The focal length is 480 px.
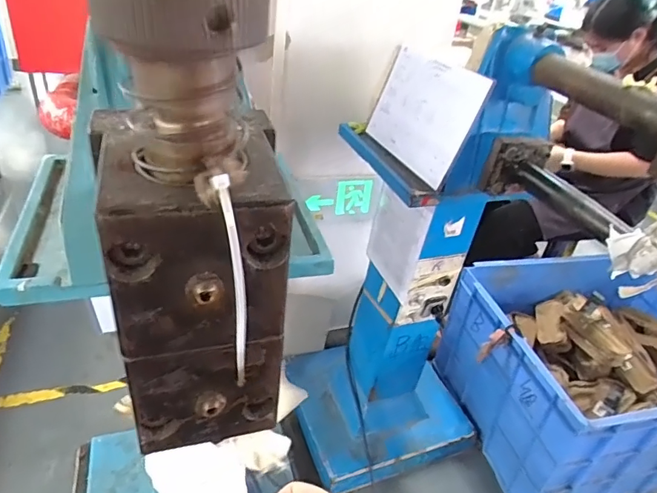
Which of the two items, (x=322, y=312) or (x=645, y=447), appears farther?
(x=322, y=312)

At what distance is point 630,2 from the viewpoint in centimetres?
117.3

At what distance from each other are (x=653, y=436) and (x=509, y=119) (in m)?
0.82

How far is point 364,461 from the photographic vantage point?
1239mm

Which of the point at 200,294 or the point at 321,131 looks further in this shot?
the point at 321,131

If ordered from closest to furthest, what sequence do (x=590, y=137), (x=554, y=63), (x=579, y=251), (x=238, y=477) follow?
(x=238, y=477) < (x=554, y=63) < (x=590, y=137) < (x=579, y=251)

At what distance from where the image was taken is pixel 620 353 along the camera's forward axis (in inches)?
48.03

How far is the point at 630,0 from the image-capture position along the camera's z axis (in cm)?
117.4

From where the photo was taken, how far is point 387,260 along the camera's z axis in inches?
44.41

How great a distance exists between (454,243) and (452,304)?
0.45 m

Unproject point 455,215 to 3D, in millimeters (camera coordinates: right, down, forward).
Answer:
(261, -64, 988)

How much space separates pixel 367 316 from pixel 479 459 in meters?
0.52

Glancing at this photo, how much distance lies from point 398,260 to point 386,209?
0.397 ft

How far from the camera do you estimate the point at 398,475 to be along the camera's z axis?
1226mm

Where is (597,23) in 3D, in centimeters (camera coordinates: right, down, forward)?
(71.8, -59.6, 128.2)

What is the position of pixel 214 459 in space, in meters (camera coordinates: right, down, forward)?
(-0.066, 0.123, 0.280)

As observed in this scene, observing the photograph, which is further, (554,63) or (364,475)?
(364,475)

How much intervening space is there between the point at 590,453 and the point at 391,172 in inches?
30.90

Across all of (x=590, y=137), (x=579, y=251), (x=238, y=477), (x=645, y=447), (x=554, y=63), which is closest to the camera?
(x=238, y=477)

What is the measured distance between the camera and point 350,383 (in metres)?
1.35

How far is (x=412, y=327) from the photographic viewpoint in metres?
1.16

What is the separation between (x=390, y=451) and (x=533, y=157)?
2.853ft

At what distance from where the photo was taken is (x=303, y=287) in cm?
140.9
